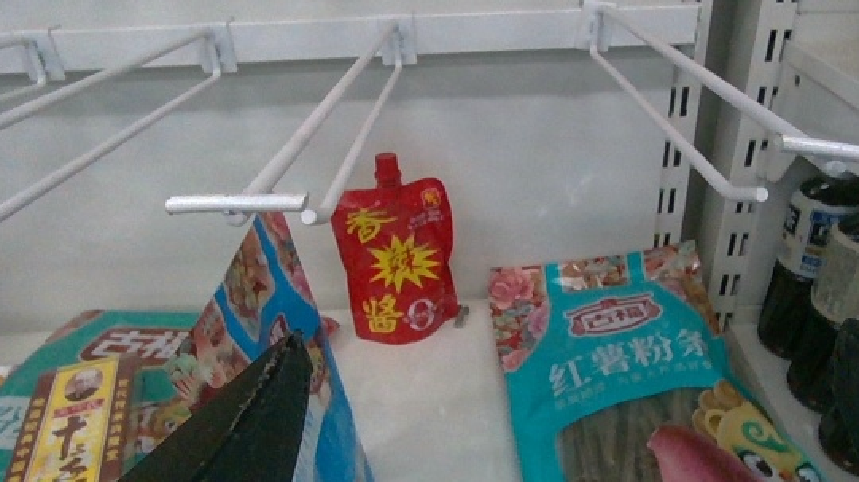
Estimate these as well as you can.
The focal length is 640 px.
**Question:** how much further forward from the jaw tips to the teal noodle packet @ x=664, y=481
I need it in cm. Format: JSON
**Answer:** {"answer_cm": 17.9}

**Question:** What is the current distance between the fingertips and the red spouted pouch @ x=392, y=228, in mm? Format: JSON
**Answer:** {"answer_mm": 437}

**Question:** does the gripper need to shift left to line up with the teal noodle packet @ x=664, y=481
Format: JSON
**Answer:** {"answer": false}

